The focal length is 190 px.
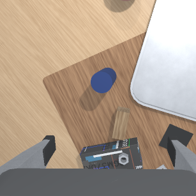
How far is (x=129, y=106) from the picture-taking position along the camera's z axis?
399mm

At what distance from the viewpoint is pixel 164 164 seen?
0.416 meters

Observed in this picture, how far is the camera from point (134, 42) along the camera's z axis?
0.366 metres

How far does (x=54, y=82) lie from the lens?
0.417 metres

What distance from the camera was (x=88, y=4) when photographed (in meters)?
0.367

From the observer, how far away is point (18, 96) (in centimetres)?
44.2

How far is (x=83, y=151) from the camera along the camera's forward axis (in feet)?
1.372
